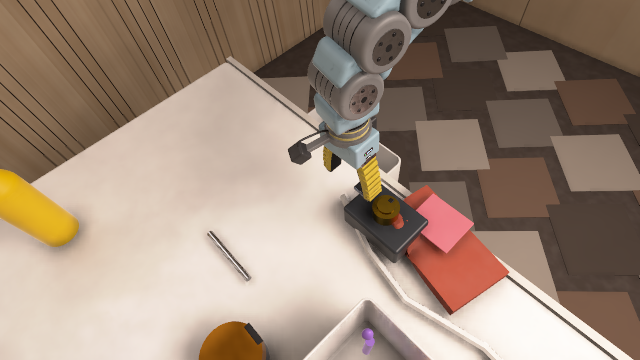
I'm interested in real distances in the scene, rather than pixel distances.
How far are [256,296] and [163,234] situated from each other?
0.785 feet

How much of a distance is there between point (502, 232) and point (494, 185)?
22.3 centimetres

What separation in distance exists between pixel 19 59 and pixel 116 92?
37.0 cm

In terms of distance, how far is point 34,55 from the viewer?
54.50 inches

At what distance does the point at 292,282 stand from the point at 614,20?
2105 mm

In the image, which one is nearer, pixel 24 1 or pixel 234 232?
pixel 234 232

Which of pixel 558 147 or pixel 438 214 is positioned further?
pixel 558 147

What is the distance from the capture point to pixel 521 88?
6.276 feet

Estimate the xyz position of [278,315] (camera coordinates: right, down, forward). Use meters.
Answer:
(-0.071, 0.233, 0.643)

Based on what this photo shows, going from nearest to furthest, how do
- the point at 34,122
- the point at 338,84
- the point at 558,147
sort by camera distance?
the point at 338,84
the point at 34,122
the point at 558,147

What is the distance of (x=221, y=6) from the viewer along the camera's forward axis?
5.868 feet

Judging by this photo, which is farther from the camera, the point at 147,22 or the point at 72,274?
the point at 147,22

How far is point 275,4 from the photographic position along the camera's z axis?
78.69 inches

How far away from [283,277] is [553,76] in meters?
1.930

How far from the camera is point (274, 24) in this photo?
2074 millimetres

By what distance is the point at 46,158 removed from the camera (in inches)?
64.55

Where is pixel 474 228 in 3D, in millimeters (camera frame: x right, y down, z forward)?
(628, 197, 1521)

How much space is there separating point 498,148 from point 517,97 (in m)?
0.358

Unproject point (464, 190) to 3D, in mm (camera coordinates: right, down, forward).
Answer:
(626, 45, 1620)

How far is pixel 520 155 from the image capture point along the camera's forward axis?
169.8 cm

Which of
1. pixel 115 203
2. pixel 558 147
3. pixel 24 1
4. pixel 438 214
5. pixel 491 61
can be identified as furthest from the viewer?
pixel 491 61

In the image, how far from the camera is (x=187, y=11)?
1688mm

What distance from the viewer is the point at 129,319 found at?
662mm
